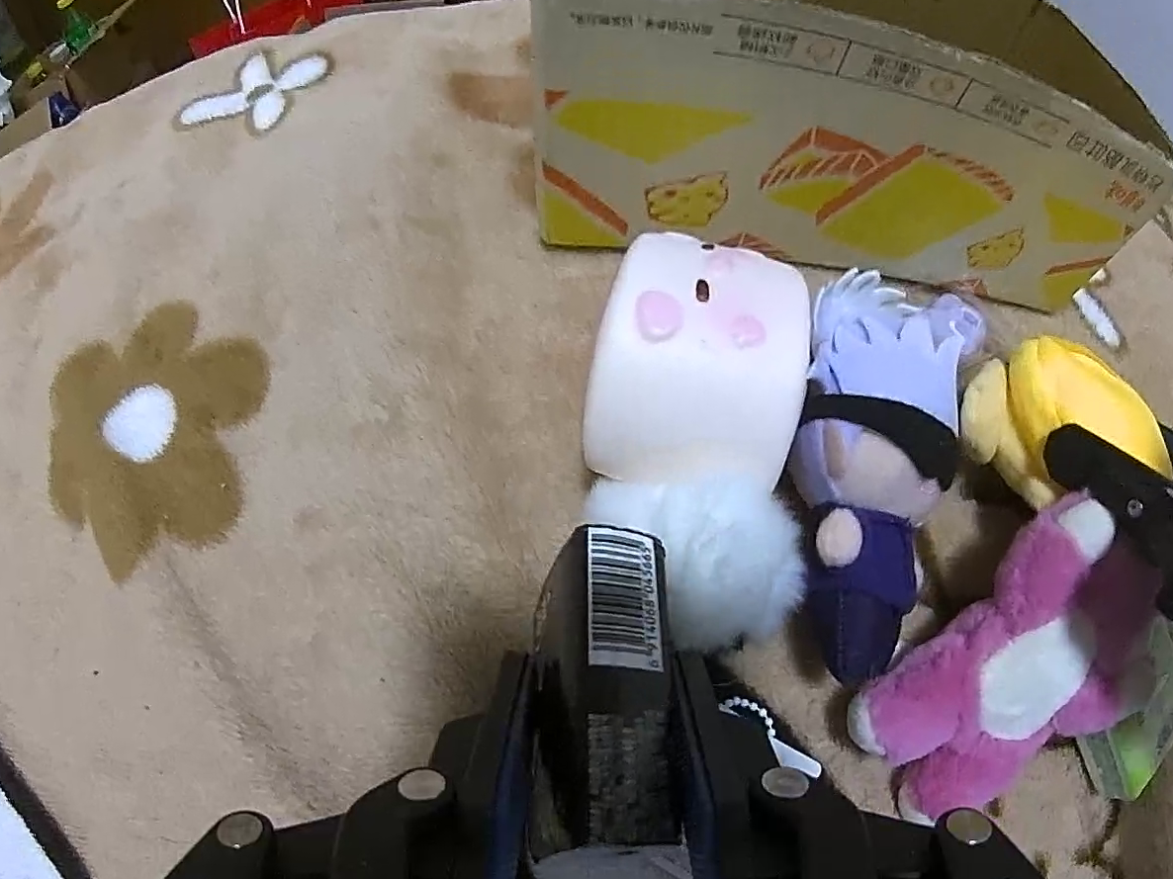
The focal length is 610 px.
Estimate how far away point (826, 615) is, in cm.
14.7
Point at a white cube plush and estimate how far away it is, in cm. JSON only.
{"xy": [690, 372], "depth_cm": 13.5}
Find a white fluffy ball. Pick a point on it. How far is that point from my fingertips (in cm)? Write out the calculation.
Where the fingertips would meet: at (601, 672), depth ≈ 13.1 cm
White fluffy ball: at (720, 550), depth ≈ 13.7 cm
Ahead = object depth - fingertip depth = 13.7 - 13.1 = 0.6 cm
Right of the fingertips ≈ 2.7 cm
Down from the fingertips ≈ -2.6 cm
Distance = √(ahead² + right² + down²) = √(0.6² + 2.7² + (-2.6)²) = 3.8 cm
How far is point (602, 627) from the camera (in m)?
0.11
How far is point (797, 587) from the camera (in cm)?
14.4
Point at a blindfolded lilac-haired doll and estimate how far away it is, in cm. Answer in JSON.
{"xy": [878, 421], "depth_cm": 14.2}
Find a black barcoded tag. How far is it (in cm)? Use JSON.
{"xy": [611, 599], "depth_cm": 11.1}
